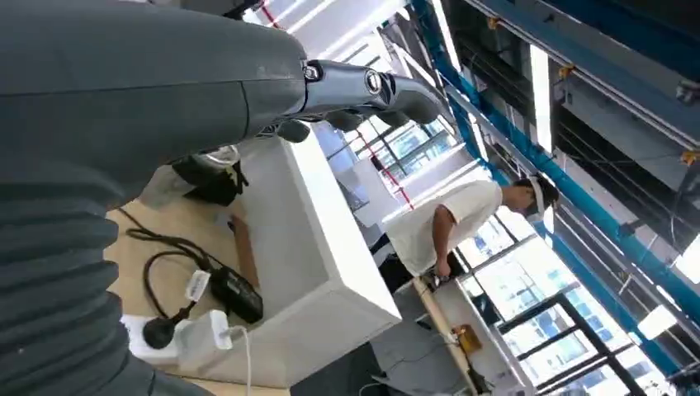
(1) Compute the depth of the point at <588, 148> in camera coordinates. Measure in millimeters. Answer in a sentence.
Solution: The estimated depth of the point at <588, 148> from the camera is 3303 mm.
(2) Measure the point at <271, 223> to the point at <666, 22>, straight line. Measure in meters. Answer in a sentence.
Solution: Going straight from the point at <271, 223> to the point at <666, 22> covers 2.296 m.
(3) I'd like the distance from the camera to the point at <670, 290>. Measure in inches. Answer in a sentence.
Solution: The camera sees the point at <670, 290> at a depth of 129.8 in.
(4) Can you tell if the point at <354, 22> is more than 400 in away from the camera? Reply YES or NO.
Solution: NO
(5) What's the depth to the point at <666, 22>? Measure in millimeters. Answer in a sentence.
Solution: The point at <666, 22> appears at a camera distance of 1837 mm.
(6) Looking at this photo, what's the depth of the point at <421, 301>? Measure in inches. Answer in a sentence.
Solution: The distance between the lens and the point at <421, 301> is 107.4 in.
